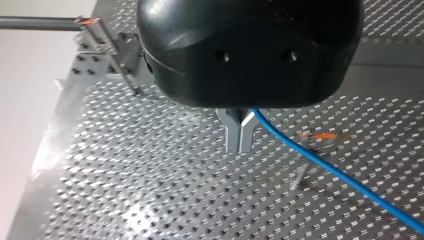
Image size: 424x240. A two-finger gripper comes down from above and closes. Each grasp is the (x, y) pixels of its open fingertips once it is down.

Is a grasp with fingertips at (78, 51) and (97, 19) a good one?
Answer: Yes

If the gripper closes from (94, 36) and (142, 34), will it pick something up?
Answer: No

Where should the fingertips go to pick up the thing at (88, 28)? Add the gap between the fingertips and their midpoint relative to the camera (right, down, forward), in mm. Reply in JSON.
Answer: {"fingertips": [[84, 45], [110, 24]], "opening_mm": 47, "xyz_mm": [-161, -129, 416]}

